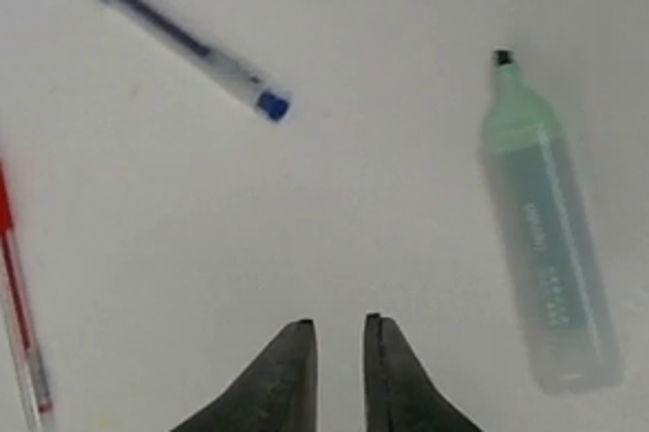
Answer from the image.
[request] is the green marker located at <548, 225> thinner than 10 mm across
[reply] no
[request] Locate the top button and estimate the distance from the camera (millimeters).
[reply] top button not found
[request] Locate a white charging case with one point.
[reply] white charging case not visible
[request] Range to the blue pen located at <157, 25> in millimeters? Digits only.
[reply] 310
